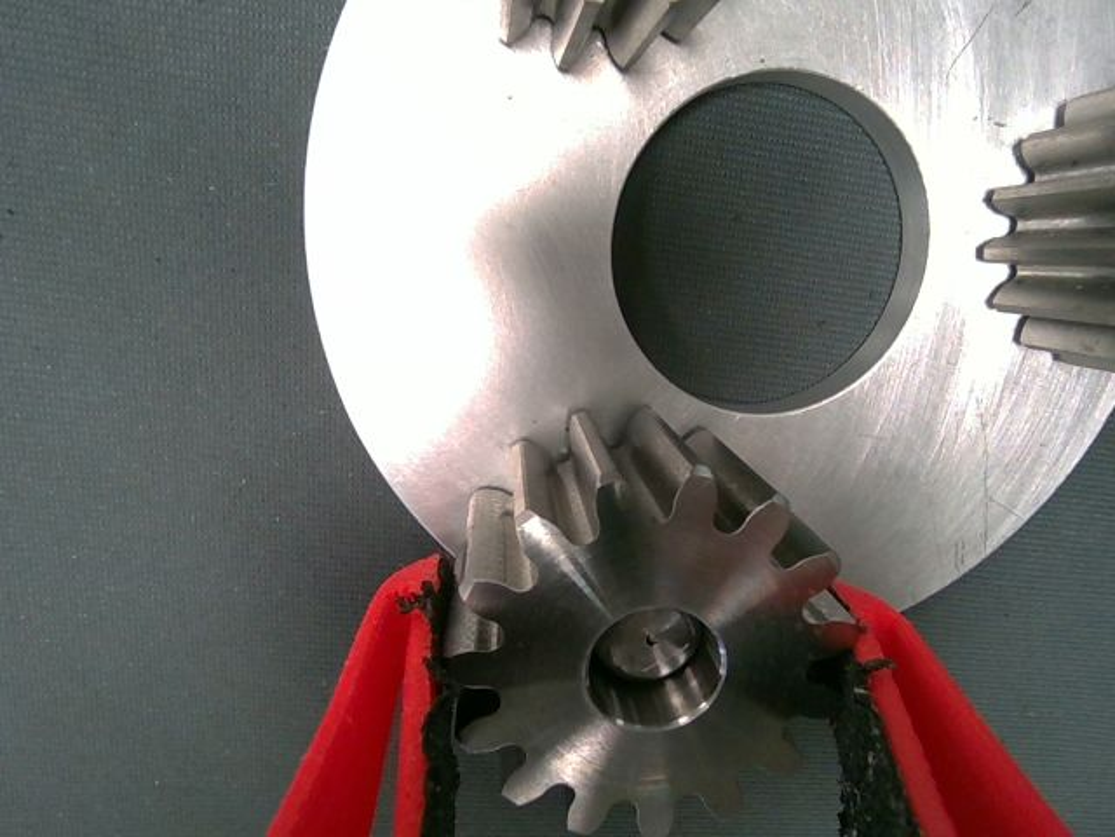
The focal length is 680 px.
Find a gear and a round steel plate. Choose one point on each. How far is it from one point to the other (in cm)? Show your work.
Gear: pixel (655, 644), depth: about 8.2 cm
Round steel plate: pixel (466, 173), depth: about 9.3 cm
Difference in the image plane: about 6.6 cm
Depth difference = 9.3 - 8.2 = 1.1 cm
Straight-line distance = sqrt(difference in the image plane^2 + depth difference^2) = sqrt(6.6^2 + 1.1^2) = 6.7 cm
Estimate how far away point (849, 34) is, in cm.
9.6
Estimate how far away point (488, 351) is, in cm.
9.9
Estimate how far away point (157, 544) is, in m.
0.108
